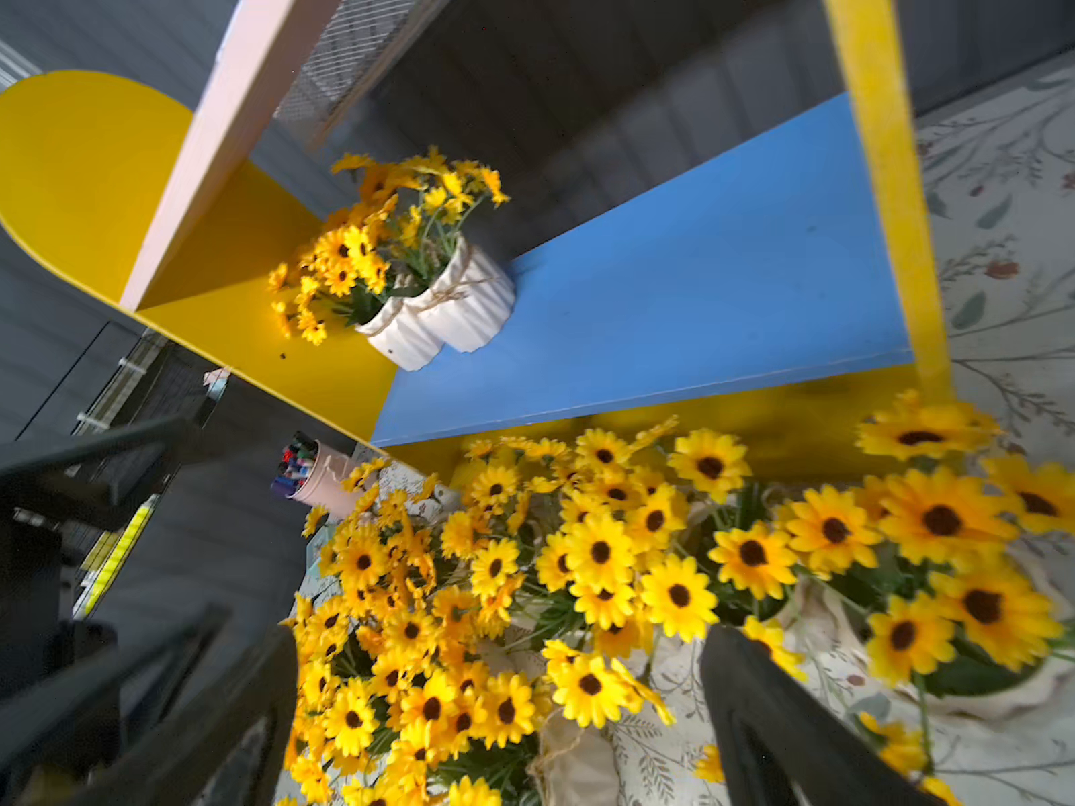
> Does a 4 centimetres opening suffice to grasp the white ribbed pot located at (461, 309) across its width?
nope
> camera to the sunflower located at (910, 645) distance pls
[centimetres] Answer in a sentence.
It's 17.5 centimetres away.
